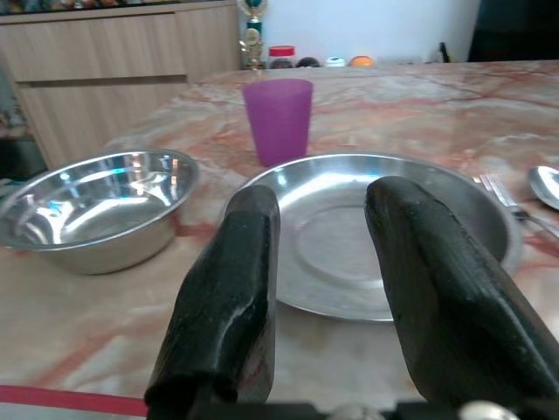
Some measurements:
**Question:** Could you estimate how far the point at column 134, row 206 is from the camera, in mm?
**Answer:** approximately 307 millimeters

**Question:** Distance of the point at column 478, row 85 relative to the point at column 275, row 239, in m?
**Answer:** approximately 0.712 meters

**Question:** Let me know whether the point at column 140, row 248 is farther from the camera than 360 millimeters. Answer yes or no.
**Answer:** no

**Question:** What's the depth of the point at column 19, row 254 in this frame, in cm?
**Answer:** approximately 27.7 centimeters

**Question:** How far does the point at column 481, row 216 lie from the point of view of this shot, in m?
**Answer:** approximately 0.242 meters

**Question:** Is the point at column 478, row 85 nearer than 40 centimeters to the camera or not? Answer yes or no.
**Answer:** no

